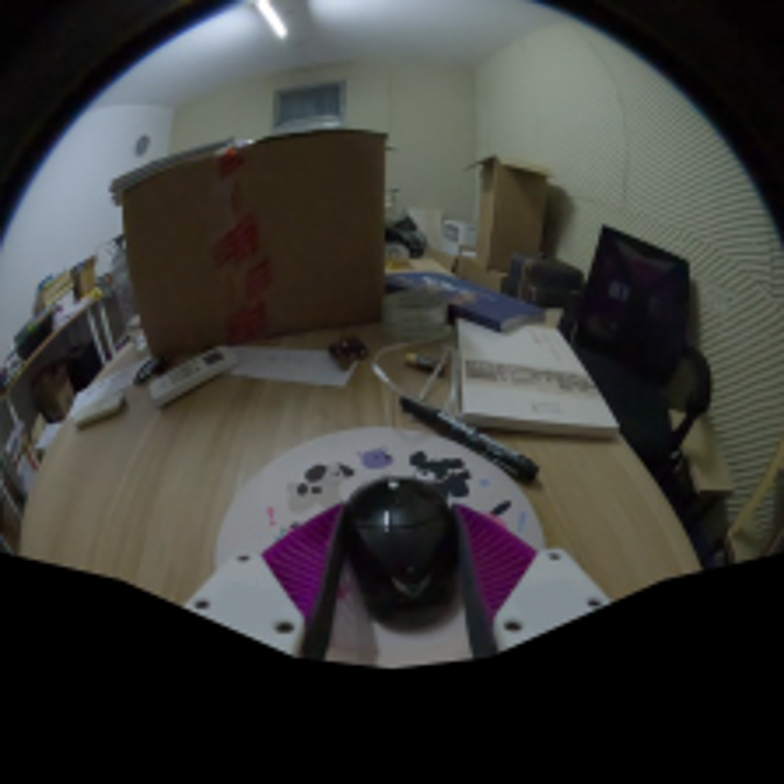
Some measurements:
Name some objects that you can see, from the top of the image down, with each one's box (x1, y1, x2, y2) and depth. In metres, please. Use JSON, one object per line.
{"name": "cardboard box", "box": [122, 130, 385, 357], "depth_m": 0.363}
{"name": "cardboard box", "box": [472, 158, 550, 273], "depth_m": 1.593}
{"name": "cardboard box", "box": [455, 256, 504, 294], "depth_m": 2.285}
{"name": "blue book", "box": [385, 273, 546, 332], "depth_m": 0.459}
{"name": "white book", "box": [458, 318, 620, 438], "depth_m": 0.335}
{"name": "white remote control", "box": [150, 346, 238, 406], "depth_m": 0.362}
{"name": "white paper sheet", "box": [231, 346, 357, 388], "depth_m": 0.392}
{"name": "black marker pen", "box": [399, 399, 539, 483], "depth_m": 0.236}
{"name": "round mouse pad", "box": [214, 427, 546, 665], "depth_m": 0.232}

